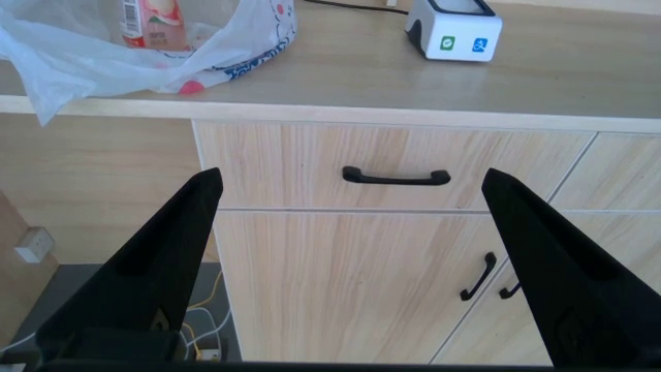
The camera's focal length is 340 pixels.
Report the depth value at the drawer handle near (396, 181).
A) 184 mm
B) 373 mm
B) 373 mm

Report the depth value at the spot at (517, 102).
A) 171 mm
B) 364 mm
B) 364 mm

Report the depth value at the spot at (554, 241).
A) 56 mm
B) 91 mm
B) 91 mm

